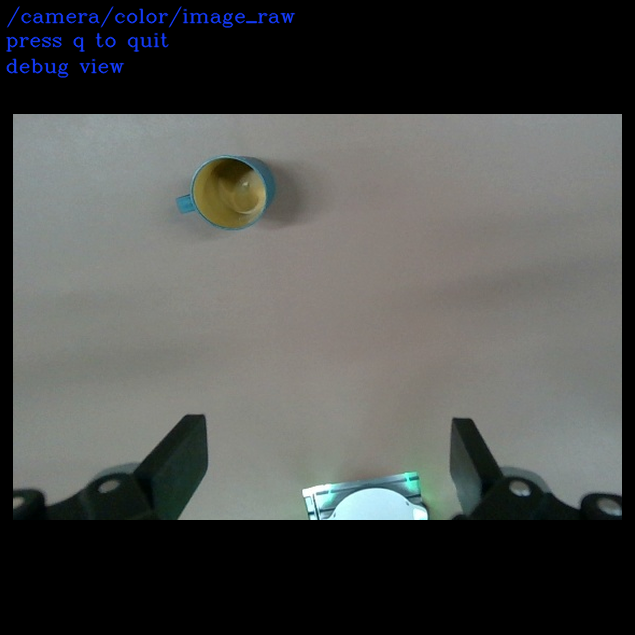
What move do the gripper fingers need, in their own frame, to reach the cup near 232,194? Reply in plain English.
Go 153 millimetres left, 121 millimetres up and 400 millimetres forward.
